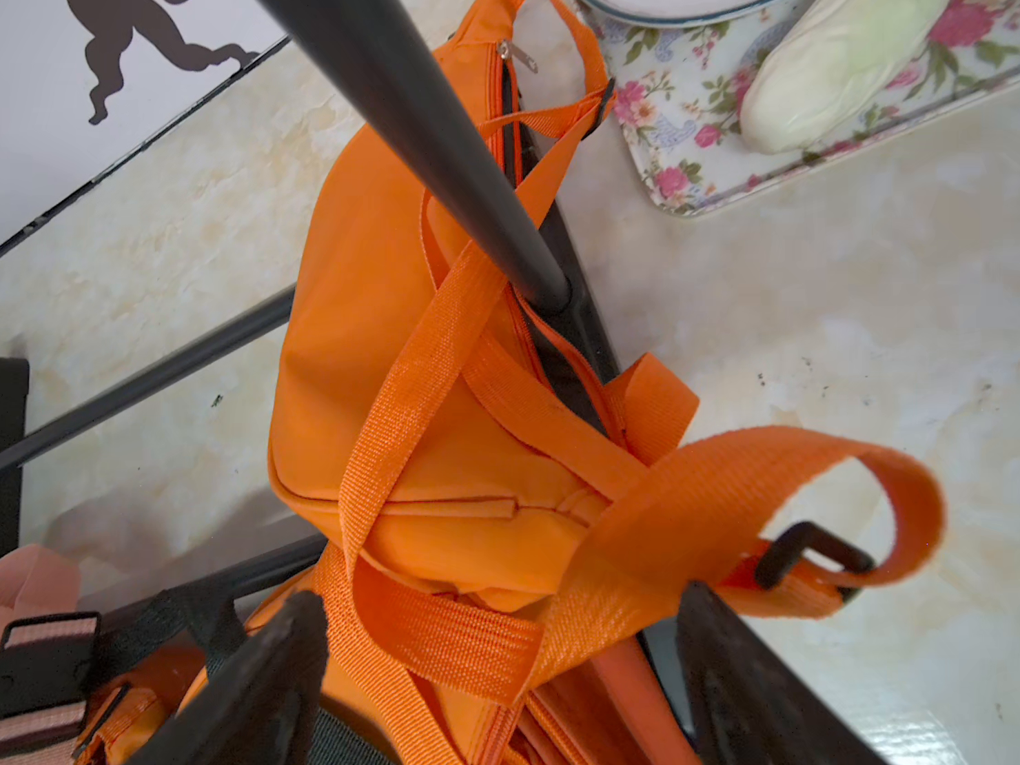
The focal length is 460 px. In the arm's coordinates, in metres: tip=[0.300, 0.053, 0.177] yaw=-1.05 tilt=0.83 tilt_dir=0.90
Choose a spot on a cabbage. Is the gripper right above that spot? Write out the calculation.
Cabbage: at (859, 32)
Where the gripper would land: (543, 592)
Gap right in the picture ≈ 0.134 m
Gap up in the picture ≈ 0.226 m
Picture right, in the arm's axes = (cos(yaw), sin(yaw)) = (cos(-1.05), sin(-1.05)) = (0.498, -0.867)
Picture up, in the arm's axes = (-sin(yaw), cos(yaw)) = (0.867, 0.498)
Move = gap right × picture right + gap up × picture up = 0.134 × (0.498, -0.867) + 0.226 × (0.867, 0.498) = (0.263, -0.004) m
Target = tip + move = (0.300, 0.053) + (0.263, -0.004) = (0.563, 0.049) m
Length of the move = √(0.263² + (-0.004)²) = 0.263 m
Lined up (within 0.02 m)? 0.263 ≥ 0.02, so no
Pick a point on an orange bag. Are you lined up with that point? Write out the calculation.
Orange bag: at (519, 534)
Where the gripper would land: (543, 592)
Gap right in the picture ≈ -0.020 m
Gap up in the picture ≈ 0.010 m
Picture right, in the arm's axes = (cos(yaw), sin(yaw)) = (cos(-1.05), sin(-1.05)) = (0.498, -0.867)
Picture up, in the arm's axes = (-sin(yaw), cos(yaw)) = (0.867, 0.498)
Move = gap right × picture right + gap up × picture up = -0.020 × (0.498, -0.867) + 0.010 × (0.867, 0.498) = (-0.001, 0.022) m
Target = tip + move = (0.300, 0.053) + (-0.001, 0.022) = (0.299, 0.075) m
Length of the move = √((-0.001)² + 0.022²) = 0.022 m
Lined up (within 0.02 m)? 0.022 ≥ 0.02, so no
